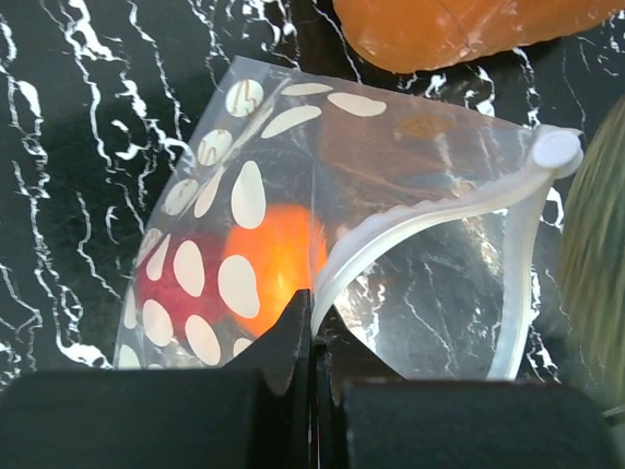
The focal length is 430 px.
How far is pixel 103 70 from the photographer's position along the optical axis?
1.035 feet

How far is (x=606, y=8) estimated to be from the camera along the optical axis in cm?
28.5

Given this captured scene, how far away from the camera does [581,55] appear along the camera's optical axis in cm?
36.2

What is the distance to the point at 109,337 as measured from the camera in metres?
0.314

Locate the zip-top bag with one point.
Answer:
[243,200]

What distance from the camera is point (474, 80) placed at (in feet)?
1.148

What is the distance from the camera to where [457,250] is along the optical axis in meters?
0.328

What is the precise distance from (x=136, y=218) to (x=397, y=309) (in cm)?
21.1

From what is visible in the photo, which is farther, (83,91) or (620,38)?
(620,38)

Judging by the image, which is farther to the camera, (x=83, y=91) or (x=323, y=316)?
(x=83, y=91)

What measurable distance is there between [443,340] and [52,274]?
0.981 ft

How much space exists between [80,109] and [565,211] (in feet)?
1.289

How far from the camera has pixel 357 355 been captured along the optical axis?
0.089 m

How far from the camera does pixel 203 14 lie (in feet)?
1.065

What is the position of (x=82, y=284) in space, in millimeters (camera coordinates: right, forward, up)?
(-168, 312, -37)

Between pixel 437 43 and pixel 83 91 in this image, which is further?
pixel 83 91

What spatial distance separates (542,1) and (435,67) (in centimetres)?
8.6

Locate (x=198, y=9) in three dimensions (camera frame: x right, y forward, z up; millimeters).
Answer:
(-86, 324, 169)
